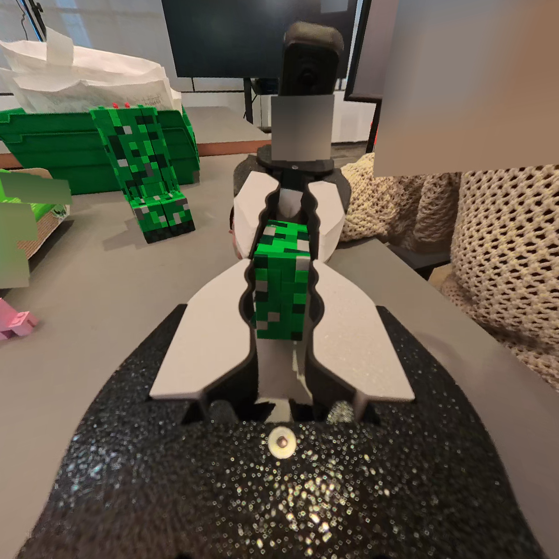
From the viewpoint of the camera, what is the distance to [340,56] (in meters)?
0.165

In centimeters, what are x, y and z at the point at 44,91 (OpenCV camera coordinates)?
(-33.9, -27.1, 33.8)

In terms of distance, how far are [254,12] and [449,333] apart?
2.906m

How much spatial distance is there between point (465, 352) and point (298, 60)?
10.15 inches

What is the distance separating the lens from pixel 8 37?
248.9cm

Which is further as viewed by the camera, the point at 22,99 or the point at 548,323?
the point at 22,99

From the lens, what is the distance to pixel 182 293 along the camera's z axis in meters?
0.244

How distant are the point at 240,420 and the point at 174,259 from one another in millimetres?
208

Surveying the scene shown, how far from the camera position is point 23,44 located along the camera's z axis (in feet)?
1.034

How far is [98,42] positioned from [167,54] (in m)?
0.733

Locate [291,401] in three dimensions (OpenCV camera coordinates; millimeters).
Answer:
(8, 84, 162)

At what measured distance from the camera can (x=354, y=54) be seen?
81.5 centimetres

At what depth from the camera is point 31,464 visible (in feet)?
0.443

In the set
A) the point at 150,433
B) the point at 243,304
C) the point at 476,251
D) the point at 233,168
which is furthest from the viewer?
the point at 233,168

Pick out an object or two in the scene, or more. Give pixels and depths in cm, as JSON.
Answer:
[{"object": "grey table", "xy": [121, 287], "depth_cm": 25.0}, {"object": "green bin", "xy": [60, 145], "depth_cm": 39.2}, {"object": "green pixel-pattern lego block", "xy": [281, 290], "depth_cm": 14.0}]

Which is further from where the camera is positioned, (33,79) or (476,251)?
(33,79)

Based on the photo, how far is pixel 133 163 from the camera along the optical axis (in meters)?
0.288

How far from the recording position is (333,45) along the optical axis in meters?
0.160
